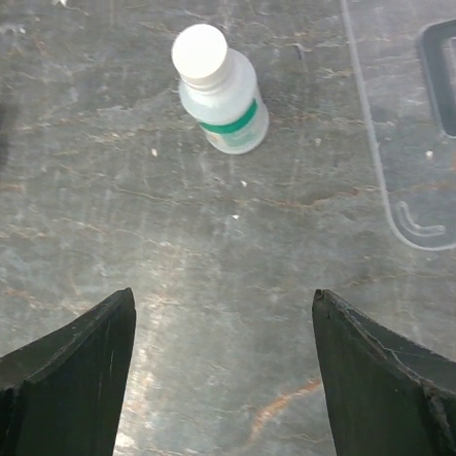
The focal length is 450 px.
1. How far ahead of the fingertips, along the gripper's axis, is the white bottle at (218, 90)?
Still 0.133m.
